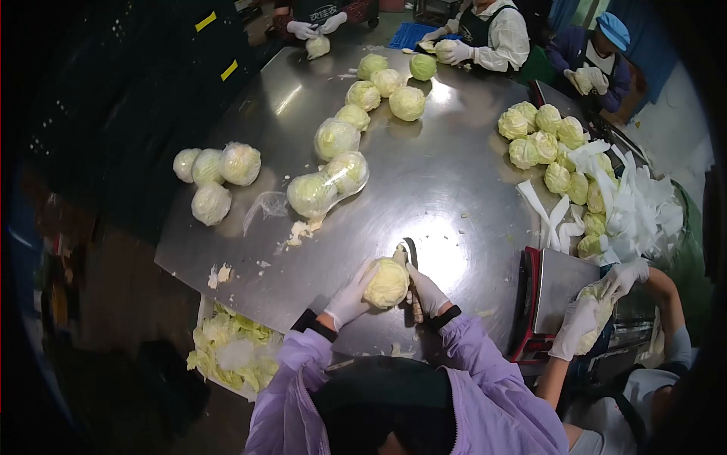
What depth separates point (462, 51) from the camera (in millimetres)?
757

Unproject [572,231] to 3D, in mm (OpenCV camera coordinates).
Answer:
(726, 24, 582)

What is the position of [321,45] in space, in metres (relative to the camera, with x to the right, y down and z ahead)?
(-0.212, -0.845, 0.844)

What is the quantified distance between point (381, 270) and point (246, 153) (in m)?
0.512

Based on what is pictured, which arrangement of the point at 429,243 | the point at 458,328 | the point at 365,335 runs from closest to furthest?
the point at 458,328 → the point at 365,335 → the point at 429,243

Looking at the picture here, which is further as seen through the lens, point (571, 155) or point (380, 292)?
point (571, 155)

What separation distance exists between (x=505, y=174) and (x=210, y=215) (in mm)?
955

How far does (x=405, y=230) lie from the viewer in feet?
2.005

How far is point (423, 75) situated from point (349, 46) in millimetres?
524

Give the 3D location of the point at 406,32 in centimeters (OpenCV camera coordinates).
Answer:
(48.7, -231.2, 205.9)

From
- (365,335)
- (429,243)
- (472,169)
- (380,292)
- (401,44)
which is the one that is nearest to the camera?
(380,292)

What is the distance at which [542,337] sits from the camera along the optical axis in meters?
0.413

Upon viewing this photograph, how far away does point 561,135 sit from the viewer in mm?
591

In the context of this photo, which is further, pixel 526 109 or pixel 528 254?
pixel 526 109

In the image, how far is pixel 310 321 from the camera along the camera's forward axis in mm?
453

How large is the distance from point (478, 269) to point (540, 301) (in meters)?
0.199

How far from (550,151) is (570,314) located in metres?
0.574

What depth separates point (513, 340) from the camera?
481 millimetres

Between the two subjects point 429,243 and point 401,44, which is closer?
point 429,243

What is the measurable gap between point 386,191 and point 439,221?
17.0 centimetres

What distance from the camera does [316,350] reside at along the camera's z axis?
0.390 m

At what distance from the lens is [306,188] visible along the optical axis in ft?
1.770

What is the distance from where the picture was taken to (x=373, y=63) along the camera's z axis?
0.734 metres
